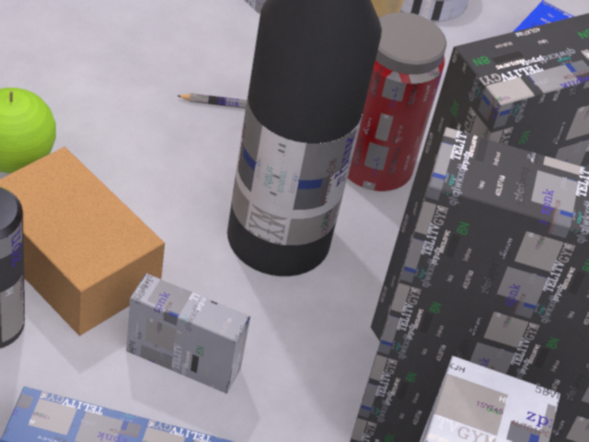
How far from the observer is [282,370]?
41.14 inches

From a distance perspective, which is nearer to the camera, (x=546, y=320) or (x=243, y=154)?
(x=546, y=320)

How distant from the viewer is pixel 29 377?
3.311ft

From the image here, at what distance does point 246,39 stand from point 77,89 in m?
0.177

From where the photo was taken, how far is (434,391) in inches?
36.41

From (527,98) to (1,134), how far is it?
1.499ft

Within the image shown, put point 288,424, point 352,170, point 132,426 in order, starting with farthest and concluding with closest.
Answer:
point 352,170 > point 288,424 > point 132,426

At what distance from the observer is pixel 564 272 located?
81.0cm

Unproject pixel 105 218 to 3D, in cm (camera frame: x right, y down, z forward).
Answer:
(-14.6, -0.2, 104.8)

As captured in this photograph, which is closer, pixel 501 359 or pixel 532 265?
pixel 532 265

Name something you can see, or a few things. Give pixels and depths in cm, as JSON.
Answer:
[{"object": "jar", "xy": [398, 101], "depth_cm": 109.9}]

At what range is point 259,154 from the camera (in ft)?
3.341

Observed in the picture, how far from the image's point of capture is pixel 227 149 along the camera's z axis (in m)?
1.195

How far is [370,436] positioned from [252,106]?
25.7 cm

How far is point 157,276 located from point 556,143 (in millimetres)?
342

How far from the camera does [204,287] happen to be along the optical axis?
1.088m

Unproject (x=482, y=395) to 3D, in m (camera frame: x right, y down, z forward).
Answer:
(0.113, 0.105, 0.816)

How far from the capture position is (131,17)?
1294mm
